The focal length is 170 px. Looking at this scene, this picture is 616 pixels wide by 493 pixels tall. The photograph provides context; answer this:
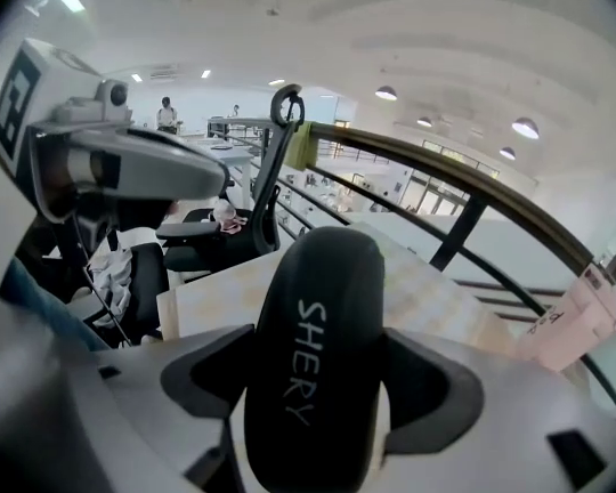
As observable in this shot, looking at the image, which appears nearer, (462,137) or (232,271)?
(232,271)

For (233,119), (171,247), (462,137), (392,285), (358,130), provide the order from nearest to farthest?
1. (392,285)
2. (358,130)
3. (171,247)
4. (233,119)
5. (462,137)

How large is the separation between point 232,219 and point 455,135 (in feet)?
22.702

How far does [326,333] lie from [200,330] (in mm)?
249

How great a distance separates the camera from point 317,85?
11.795ft

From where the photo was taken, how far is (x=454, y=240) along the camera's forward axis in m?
0.452

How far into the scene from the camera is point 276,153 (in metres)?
0.551

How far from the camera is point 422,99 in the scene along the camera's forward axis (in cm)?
377.2

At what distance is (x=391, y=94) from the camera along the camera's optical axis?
286.8 cm

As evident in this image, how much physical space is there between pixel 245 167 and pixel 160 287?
3.172ft

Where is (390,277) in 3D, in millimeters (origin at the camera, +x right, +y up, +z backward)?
(192, -74, -372)

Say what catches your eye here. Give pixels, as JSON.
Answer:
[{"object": "black oval glasses case", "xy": [318, 362]}]

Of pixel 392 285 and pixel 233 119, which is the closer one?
pixel 392 285

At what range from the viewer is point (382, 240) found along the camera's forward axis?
19.57 inches

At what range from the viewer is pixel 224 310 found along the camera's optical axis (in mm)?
265

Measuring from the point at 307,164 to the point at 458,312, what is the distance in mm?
974

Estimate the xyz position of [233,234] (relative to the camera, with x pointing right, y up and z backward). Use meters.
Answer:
(-0.406, 0.064, -0.898)

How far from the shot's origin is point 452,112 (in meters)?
3.488
